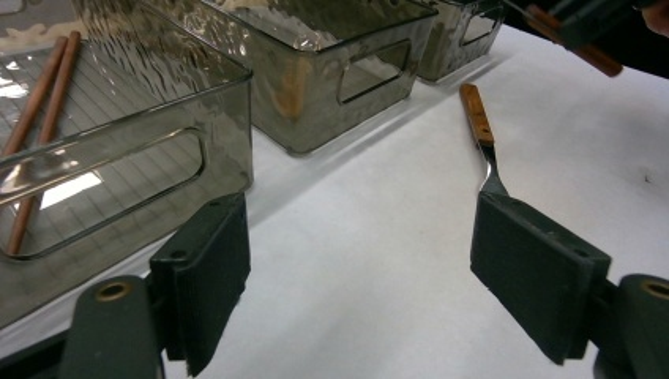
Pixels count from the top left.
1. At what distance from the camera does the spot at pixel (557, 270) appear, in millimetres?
About 70 millimetres from the camera.
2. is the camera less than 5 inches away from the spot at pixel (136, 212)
Nope
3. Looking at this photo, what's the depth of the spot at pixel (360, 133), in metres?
Maybe 0.273 metres.
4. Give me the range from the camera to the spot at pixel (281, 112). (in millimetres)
226 millimetres from the camera.
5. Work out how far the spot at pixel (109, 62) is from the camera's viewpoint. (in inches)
It's about 11.7 inches away.
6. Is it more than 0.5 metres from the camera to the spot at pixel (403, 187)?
Nope
